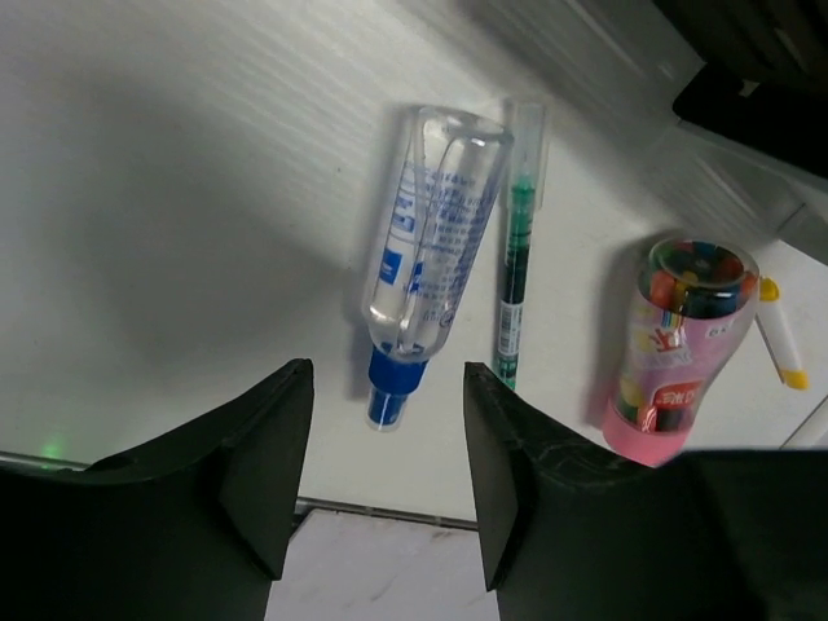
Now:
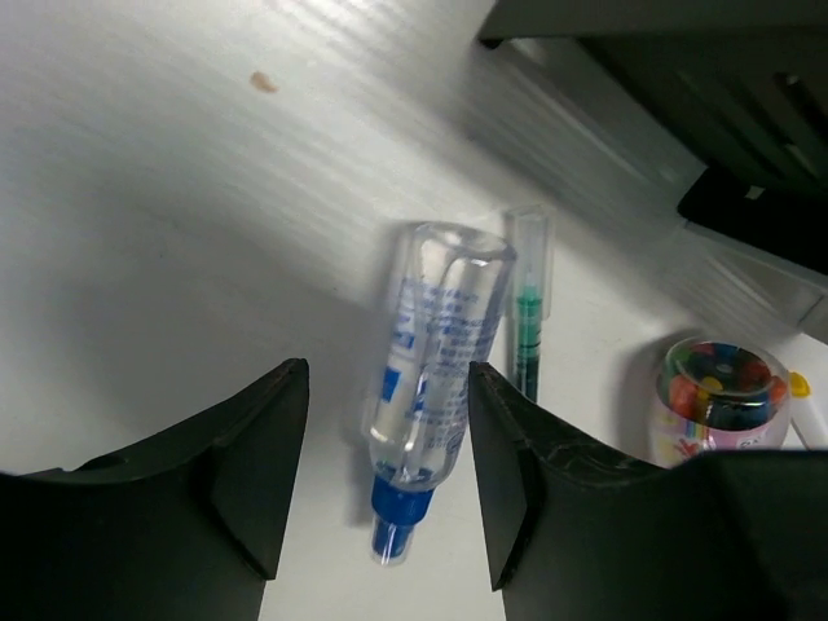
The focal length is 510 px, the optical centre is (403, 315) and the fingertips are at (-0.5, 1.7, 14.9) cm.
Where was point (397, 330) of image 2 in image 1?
[399, 213]
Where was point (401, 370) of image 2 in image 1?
[402, 253]
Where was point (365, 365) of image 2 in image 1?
[366, 245]
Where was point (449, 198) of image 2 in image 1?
[452, 82]
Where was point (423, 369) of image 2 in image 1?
[421, 246]
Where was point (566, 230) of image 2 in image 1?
[562, 122]
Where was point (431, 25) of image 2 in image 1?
out of view
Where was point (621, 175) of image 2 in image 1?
[621, 68]
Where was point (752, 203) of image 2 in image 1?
[745, 101]
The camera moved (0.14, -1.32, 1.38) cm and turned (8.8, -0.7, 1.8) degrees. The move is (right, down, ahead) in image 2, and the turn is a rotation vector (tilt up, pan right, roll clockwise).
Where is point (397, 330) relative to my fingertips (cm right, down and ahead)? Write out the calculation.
Same point in image 1: (399, 213)
Lens distortion: small
Without the rotation = (399, 213) rotated by (-8.8, 0.7, -1.8) degrees = (403, 293)
Shift in y = 293 - 330 = -37 px
Pixels from centre = 293 - 315 = -22 px
Depth = (focal length · move down - pixels from centre · move ahead) / shift = (510 · (-1.32) - (-22) · 1.38) / (-37) = (-673.2 - (-30.36)) / (-37) = -642.84 / (-37) = 17.4 cm
Right of the camera = (x - centre x) · depth / focal length = (397 - 403) · 17.4 / 510 = -0.2 cm
Down from the camera = (y - centre y) · depth / focal length = (330 - 315) · 17.4 / 510 = 0.5 cm
From the fingertips = (right, down, depth) - fingertips = (-0.2, 0.5, 17.4) - (-0.5, 1.7, 14.9) = (0.3, -1.2, 2.5) cm
Between the fingers? no
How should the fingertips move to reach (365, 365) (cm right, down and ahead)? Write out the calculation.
Same point in image 1: (366, 245)
Lens distortion: small
Without the rotation = (366, 245) rotated by (-8.8, 0.7, -1.8) degrees = (372, 325)
Shift in y = 325 - 365 = -40 px
Pixels from centre = 325 - 315 = 10 px
Depth = (focal length · move down - pixels from centre · move ahead) / shift = (510 · (-1.32) - 10 · 1.38) / (-40) = (-673.2 - 13.8) / (-40) = -687 / (-40) = 17.2 cm
Right of the camera = (x - centre x) · depth / focal length = (365 - 403) · 17.2 / 510 = -1.3 cm
Down from the camera = (y - centre y) · depth / focal length = (365 - 315) · 17.2 / 510 = 1.7 cm
From the fingertips = (right, down, depth) - fingertips = (-1.3, 1.7, 17.2) - (-0.5, 1.7, 14.9) = (-0.8, 0.0, 2.3) cm
Between the fingers? maybe
